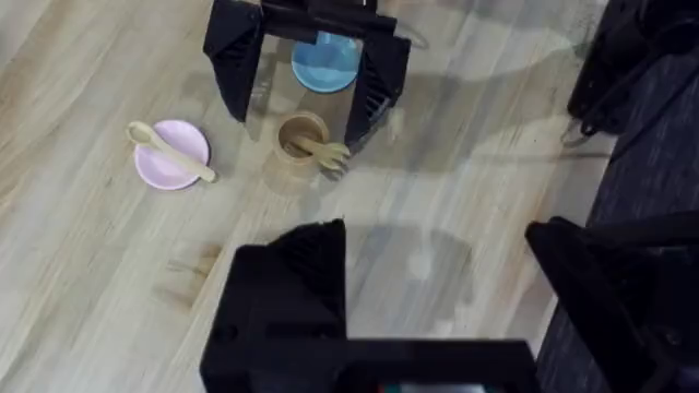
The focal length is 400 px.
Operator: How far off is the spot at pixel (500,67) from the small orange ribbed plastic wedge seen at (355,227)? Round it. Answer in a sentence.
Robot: The camera can't see the small orange ribbed plastic wedge from here.
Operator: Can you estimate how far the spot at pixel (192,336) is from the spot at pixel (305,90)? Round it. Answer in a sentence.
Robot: The distance separating the spot at pixel (305,90) and the spot at pixel (192,336) is roughly 30 centimeters.
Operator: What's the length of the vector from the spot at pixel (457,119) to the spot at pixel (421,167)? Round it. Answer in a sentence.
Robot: The segment joining the spot at pixel (457,119) and the spot at pixel (421,167) has a length of 7 centimeters.
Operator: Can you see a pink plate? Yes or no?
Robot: Yes
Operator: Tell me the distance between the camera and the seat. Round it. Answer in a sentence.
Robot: I can't tell, because I don't see any seat.
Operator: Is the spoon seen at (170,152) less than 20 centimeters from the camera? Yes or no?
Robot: No
